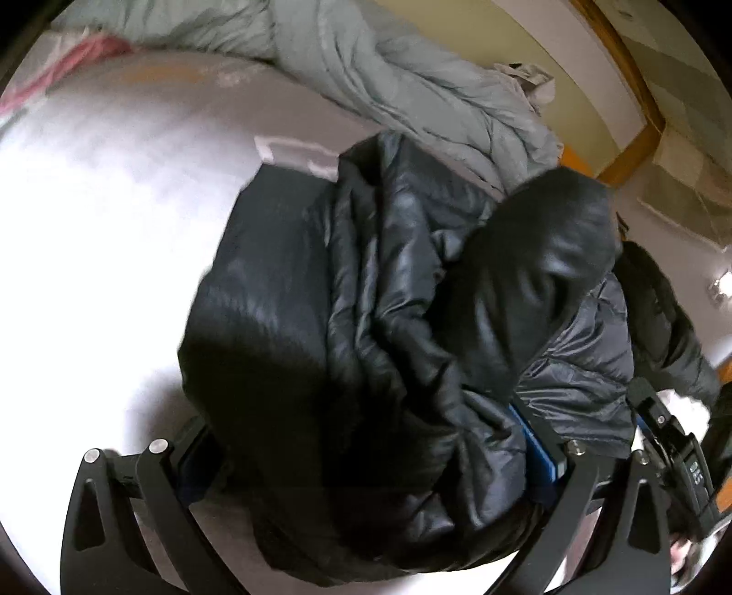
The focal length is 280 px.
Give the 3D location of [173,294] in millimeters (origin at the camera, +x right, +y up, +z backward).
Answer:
(-92, 6, -113)

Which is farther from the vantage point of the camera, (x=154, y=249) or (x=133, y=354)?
(x=154, y=249)

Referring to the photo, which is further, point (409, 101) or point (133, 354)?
point (409, 101)

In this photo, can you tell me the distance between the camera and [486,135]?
533 mm

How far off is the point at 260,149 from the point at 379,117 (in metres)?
0.301

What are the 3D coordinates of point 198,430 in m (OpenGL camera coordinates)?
(-0.055, -0.041, -0.075)

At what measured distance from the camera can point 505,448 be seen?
69mm

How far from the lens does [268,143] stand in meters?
0.236

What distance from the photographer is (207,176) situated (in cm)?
16.6

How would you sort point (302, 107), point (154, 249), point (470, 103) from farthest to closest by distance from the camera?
1. point (470, 103)
2. point (302, 107)
3. point (154, 249)

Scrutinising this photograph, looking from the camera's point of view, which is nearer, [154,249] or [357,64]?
[154,249]

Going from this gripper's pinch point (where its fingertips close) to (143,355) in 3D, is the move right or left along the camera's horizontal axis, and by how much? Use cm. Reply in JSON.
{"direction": "left", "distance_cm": 9.3}

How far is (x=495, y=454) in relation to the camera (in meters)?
0.068

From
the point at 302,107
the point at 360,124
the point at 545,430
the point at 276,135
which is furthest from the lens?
the point at 360,124

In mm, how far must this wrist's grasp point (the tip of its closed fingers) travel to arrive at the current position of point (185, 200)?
154

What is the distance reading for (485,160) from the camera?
1.914 ft

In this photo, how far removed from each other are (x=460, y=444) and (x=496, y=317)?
4.1 cm

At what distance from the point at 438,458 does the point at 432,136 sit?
0.581 meters

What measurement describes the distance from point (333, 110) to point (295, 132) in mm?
155

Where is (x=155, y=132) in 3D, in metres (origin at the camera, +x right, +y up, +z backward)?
(-0.179, 0.148, -0.156)

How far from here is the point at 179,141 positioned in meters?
0.167

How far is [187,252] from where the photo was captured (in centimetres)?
12.9

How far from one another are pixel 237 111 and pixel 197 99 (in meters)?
0.057

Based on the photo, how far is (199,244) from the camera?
136mm

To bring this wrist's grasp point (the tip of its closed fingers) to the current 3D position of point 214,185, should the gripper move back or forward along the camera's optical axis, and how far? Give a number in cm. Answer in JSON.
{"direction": "forward", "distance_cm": 3.5}

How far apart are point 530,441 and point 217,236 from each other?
18.0 centimetres

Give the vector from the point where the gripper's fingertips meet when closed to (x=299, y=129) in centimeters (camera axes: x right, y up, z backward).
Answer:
(-7.8, 24.9, -15.6)
